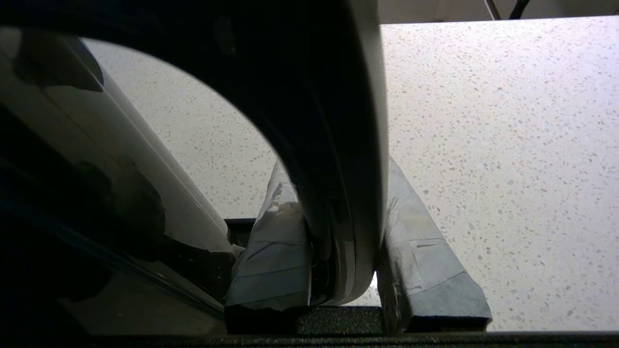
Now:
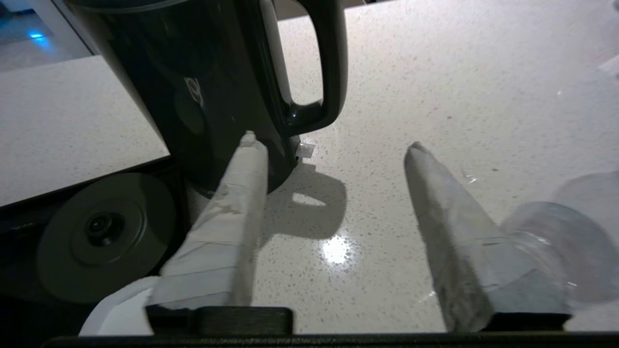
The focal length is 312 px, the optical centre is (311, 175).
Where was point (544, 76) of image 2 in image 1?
out of view
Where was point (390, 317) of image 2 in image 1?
out of view
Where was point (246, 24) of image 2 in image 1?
moved
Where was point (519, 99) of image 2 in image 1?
out of view
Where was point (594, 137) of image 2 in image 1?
out of view
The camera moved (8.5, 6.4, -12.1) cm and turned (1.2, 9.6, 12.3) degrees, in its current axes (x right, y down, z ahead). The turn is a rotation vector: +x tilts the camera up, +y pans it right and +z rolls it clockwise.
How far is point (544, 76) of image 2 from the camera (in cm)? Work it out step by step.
Same point in image 1: out of view, so can't triangulate
Depth by eye ≈ 41.7 cm
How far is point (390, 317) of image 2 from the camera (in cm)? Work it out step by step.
Same point in image 1: out of view, so can't triangulate
Depth by eye ≈ 26.9 cm
